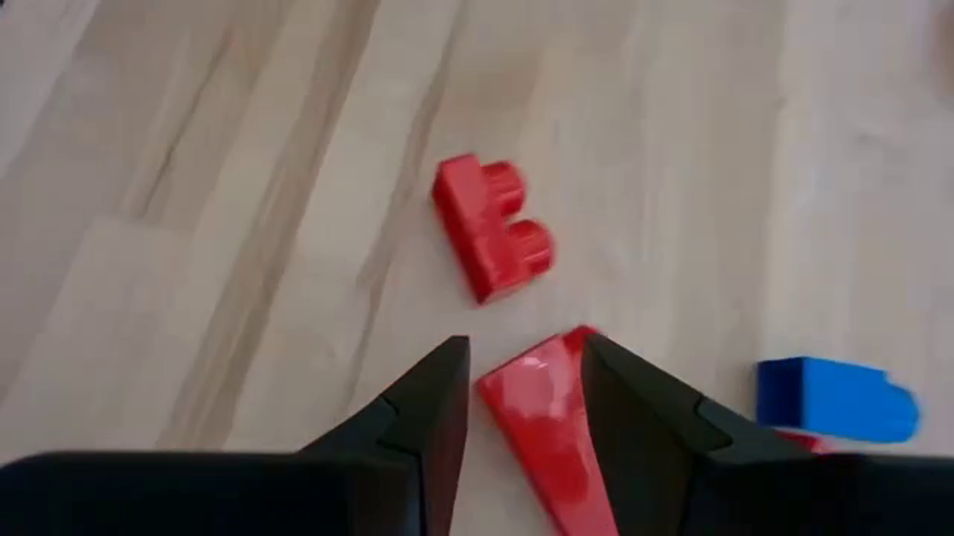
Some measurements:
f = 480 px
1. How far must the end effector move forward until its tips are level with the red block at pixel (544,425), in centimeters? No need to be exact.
Approx. 6 cm.
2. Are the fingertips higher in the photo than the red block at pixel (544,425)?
Yes.
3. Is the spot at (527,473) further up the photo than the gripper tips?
No.
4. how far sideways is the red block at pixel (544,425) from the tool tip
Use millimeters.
14 mm right.
